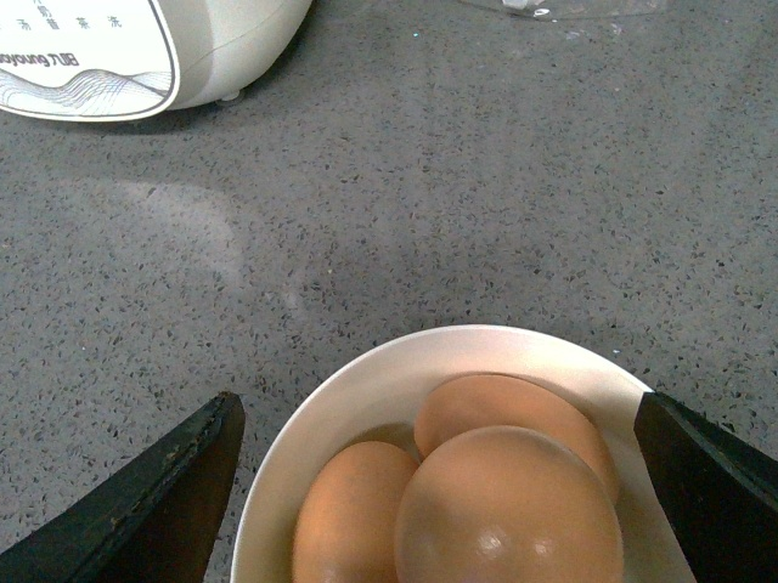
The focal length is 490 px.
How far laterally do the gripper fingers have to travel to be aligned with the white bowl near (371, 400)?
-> 13 millimetres left
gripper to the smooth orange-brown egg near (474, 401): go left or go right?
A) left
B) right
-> B)
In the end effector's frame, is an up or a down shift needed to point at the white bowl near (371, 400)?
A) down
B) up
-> A)
